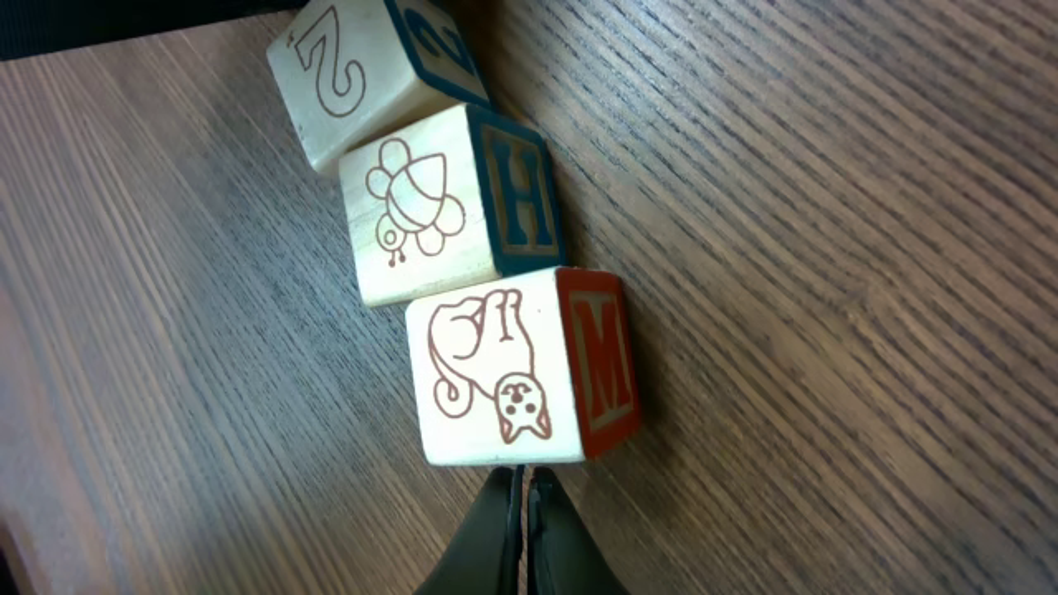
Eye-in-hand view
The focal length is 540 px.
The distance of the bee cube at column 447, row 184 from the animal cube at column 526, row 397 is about 3.8 cm.
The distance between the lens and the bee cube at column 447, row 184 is 9.0 cm.
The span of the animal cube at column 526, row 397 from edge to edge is 3.9 cm.
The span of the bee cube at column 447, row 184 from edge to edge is 4.0 cm.
